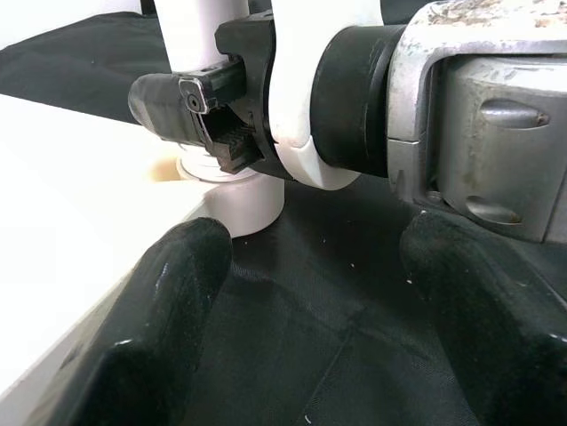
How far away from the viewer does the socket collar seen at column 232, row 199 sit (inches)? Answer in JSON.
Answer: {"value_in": 7}
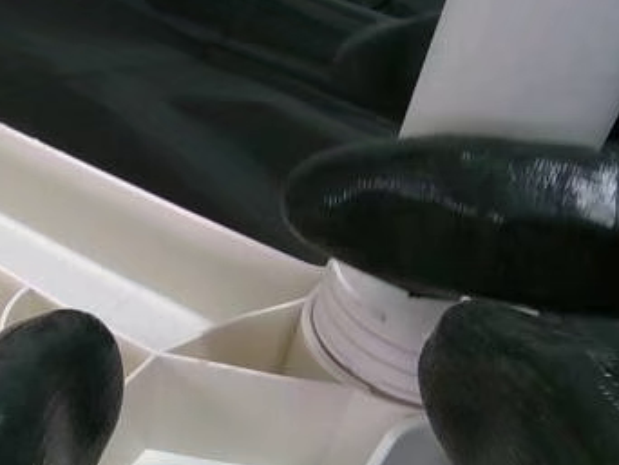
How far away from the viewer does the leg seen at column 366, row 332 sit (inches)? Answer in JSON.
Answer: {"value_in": 6}
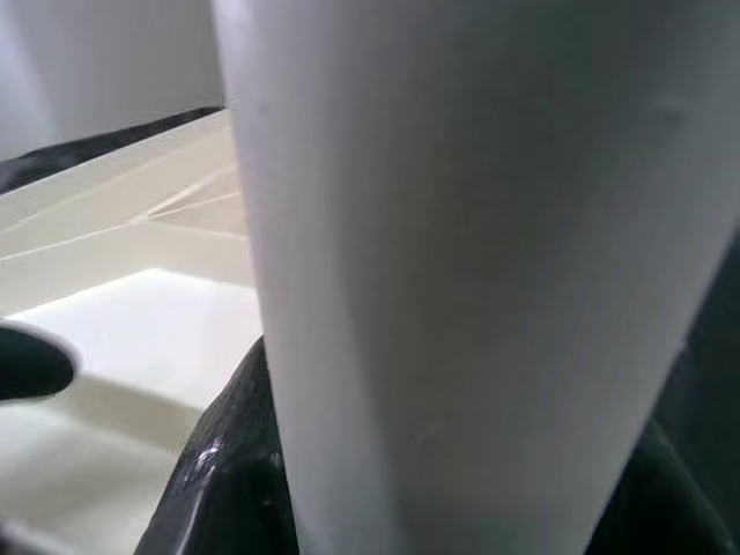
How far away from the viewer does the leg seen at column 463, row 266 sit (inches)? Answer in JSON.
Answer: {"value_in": 2}
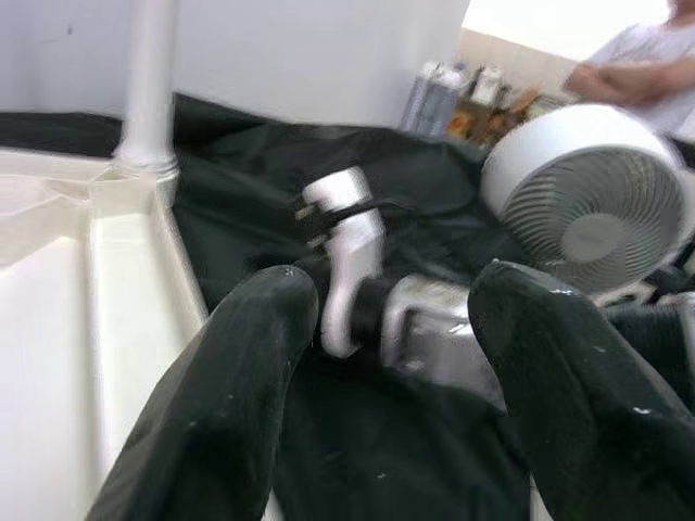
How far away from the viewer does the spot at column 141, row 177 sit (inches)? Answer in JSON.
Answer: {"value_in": 15}
